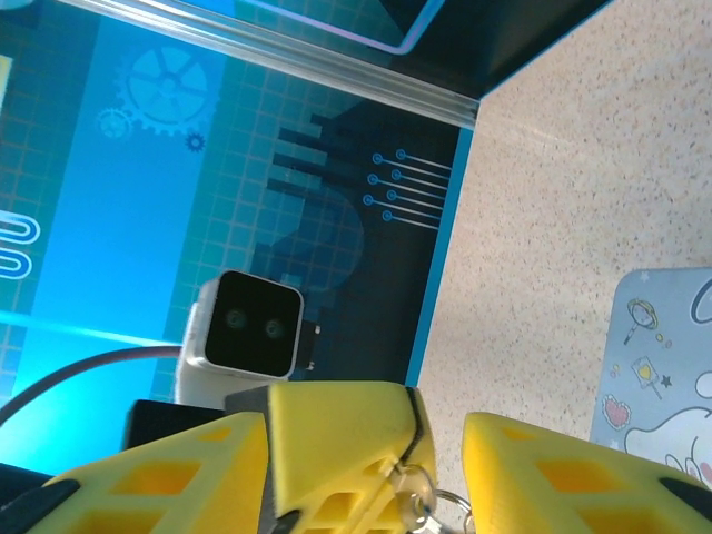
From the lens, the spot at (42, 255) is about 64.6 centimetres away.
Comparing the spot at (549, 237) and the spot at (382, 270), the smaller distance from the camera belongs to the spot at (549, 237).
The camera is separated from the spot at (136, 425) by 14.1 centimetres.
Ranking the spot at (2, 149) and the spot at (645, 422) by depth, the farther comes out as the spot at (2, 149).
The spot at (364, 362) sits 75.8 centimetres from the camera.
